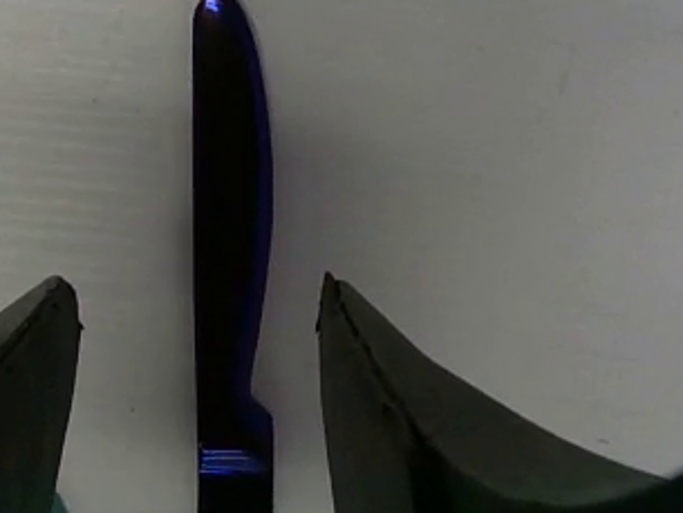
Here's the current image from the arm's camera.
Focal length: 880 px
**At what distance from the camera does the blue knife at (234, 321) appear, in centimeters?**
21 cm

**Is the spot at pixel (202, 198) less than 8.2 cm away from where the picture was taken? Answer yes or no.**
No

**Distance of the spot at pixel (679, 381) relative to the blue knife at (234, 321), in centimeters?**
11 cm

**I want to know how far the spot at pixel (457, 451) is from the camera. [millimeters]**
81 mm

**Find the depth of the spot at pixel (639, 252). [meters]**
0.21 m

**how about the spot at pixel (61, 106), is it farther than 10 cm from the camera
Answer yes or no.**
Yes

